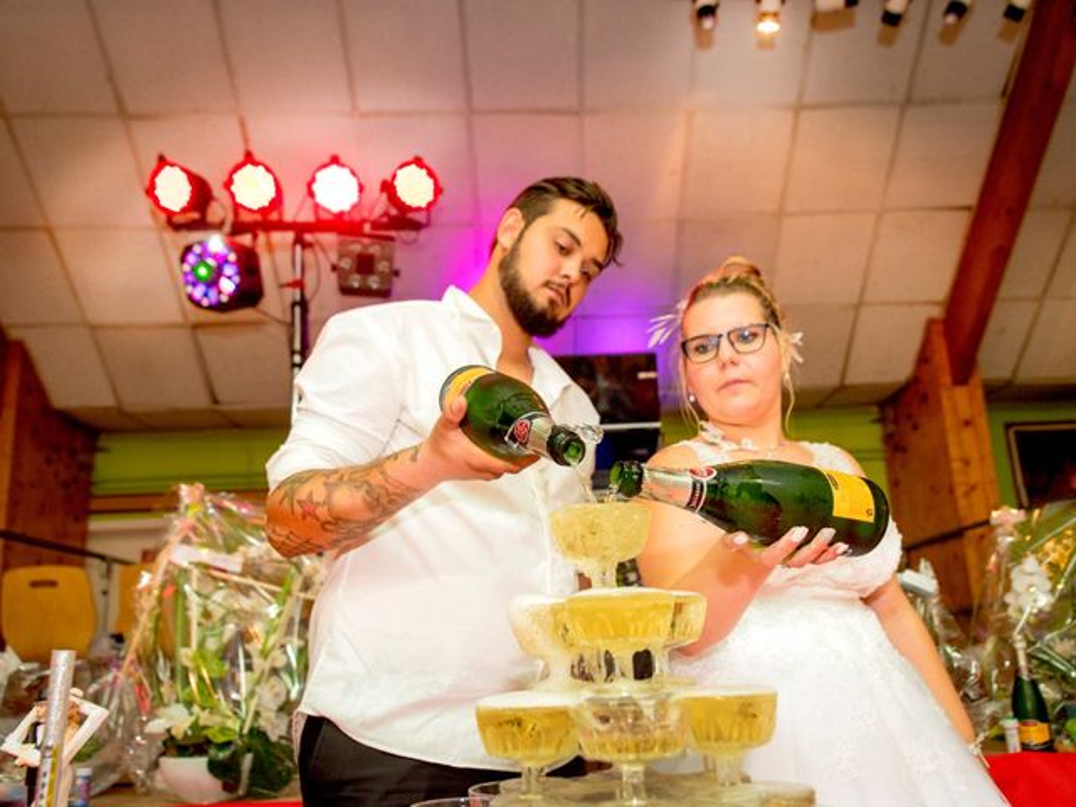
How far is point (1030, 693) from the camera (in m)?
2.701
